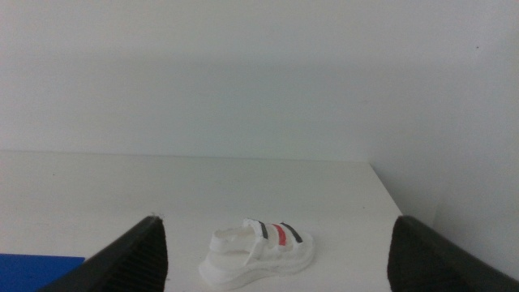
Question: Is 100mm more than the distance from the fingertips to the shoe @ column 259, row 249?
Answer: Nope

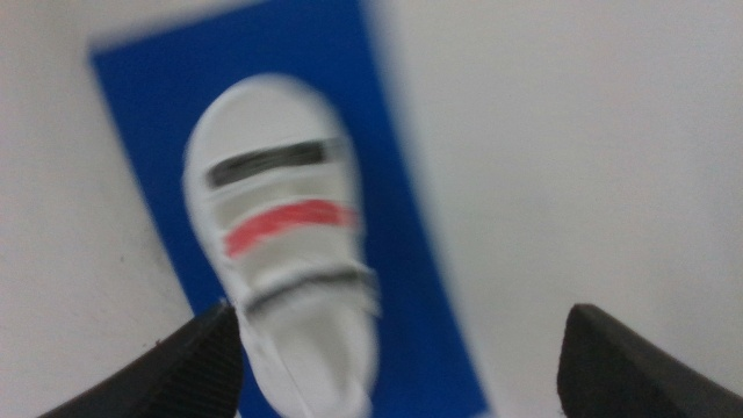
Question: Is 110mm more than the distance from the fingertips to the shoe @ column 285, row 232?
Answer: Yep

